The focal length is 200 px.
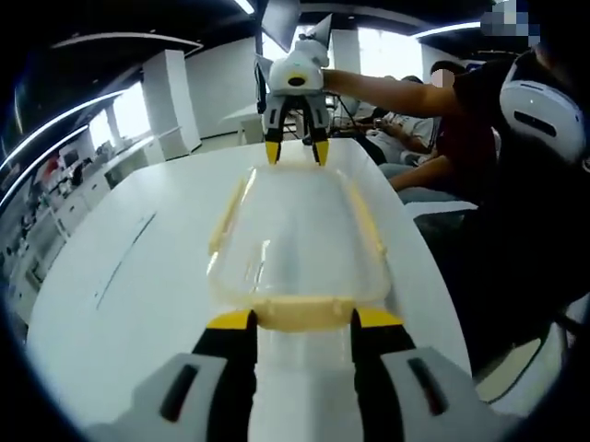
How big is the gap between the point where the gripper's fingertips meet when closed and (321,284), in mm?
70

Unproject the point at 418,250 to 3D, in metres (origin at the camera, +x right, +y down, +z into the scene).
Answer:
(0.179, 0.045, 0.253)

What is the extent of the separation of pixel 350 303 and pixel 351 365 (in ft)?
0.343

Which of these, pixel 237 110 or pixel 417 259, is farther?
pixel 237 110

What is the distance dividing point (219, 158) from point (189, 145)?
379.7 cm

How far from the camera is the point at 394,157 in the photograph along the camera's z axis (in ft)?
3.583

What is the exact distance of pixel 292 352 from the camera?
167mm

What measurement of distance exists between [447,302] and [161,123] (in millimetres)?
4757

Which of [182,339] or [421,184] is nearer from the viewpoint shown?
[182,339]

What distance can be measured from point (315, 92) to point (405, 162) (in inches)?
40.45

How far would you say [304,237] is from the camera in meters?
0.241

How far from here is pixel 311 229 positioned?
250 mm

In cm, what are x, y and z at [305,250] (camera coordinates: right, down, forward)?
(0.7, 3.5, 22.3)

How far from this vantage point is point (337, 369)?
0.147m

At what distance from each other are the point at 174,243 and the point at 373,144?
126.1 centimetres

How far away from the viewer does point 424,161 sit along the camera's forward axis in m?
0.954

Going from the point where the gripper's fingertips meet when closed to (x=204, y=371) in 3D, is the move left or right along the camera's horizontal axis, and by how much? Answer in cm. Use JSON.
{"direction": "left", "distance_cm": 3.1}

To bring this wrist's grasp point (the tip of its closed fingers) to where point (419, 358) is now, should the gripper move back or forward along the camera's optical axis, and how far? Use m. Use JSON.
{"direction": "back", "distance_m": 0.076}

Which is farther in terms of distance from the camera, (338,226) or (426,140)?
(426,140)

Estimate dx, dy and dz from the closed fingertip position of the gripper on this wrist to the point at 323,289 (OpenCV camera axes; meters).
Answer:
(0.026, 0.018, 0.060)

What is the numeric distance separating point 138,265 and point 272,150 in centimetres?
32.3

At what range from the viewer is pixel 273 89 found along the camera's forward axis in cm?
23.5

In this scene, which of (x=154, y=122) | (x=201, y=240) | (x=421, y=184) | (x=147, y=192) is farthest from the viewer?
(x=154, y=122)

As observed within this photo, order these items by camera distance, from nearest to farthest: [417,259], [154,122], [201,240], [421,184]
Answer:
[417,259]
[201,240]
[421,184]
[154,122]

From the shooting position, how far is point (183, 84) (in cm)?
294.7

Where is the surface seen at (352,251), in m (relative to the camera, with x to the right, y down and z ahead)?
(0.061, 0.036, 0.214)

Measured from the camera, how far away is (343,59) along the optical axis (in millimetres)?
3358
